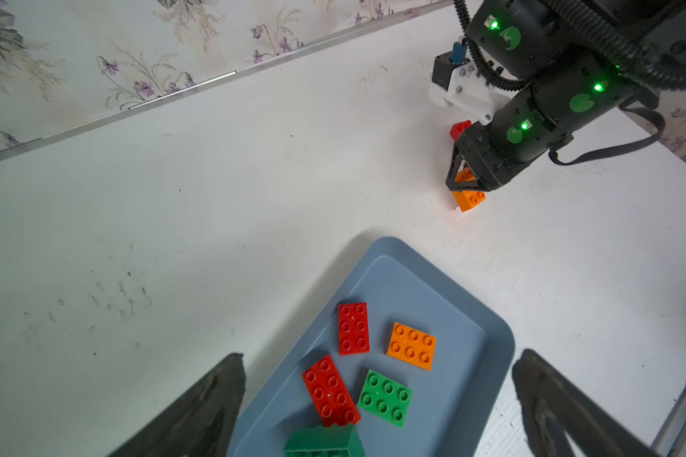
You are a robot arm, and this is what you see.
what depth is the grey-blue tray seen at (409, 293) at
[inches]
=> About 13.4 inches.
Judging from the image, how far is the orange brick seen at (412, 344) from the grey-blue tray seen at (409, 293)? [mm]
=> About 59 millimeters.
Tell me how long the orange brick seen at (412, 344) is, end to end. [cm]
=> About 4.8 centimeters.
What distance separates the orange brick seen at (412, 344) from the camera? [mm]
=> About 295 millimeters.
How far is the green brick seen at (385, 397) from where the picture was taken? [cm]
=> About 26.9 centimeters.
